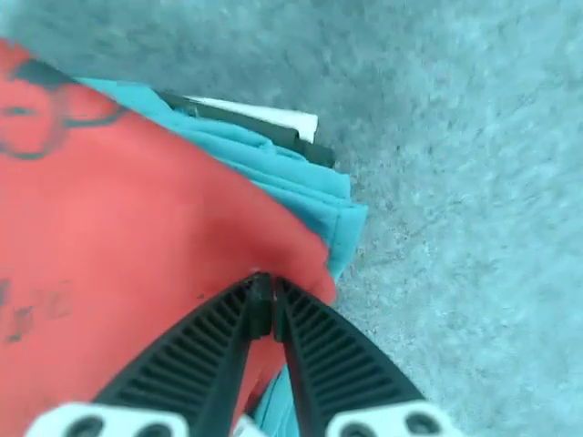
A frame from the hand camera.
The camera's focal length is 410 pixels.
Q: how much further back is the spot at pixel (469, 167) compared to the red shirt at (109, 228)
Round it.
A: 6cm
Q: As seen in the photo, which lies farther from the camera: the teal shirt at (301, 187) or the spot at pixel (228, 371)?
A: The teal shirt at (301, 187)
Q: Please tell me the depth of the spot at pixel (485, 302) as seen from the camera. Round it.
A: 20cm
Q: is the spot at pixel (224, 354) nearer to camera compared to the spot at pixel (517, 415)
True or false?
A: True
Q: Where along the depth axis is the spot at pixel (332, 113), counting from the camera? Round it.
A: 19cm
